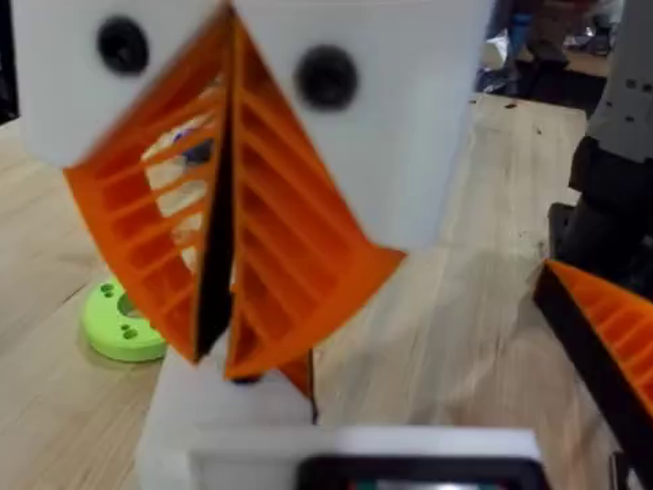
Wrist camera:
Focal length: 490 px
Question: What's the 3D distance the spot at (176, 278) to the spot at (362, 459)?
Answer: 71 mm or so.

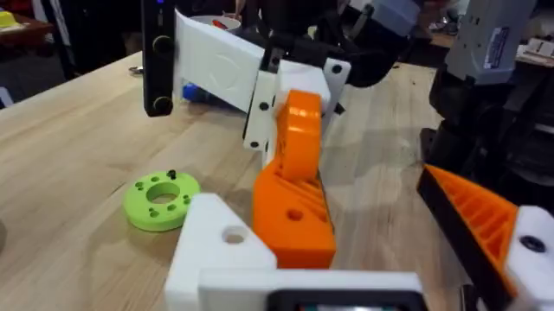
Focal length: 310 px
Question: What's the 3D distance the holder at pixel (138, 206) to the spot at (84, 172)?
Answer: 132 mm or so.

